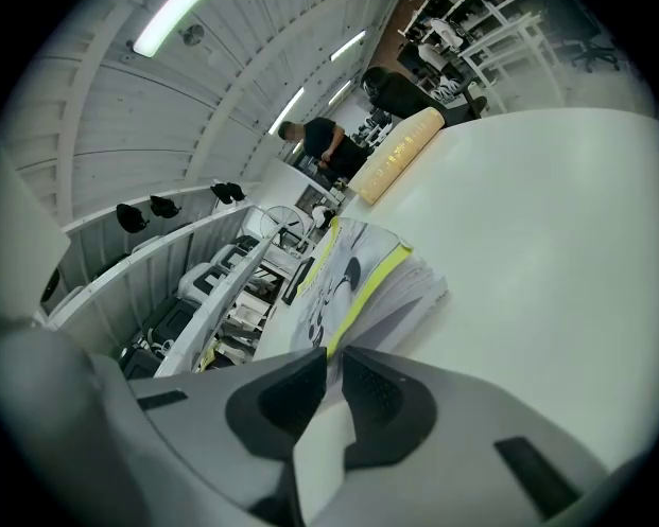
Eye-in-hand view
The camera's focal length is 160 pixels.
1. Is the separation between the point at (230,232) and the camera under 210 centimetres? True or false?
true
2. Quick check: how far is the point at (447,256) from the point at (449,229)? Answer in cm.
2.6 centimetres
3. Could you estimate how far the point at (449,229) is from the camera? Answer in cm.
11.1 centimetres
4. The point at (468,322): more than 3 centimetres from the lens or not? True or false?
true
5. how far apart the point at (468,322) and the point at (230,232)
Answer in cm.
186.2 centimetres
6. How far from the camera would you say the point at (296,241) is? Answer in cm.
283.1 centimetres
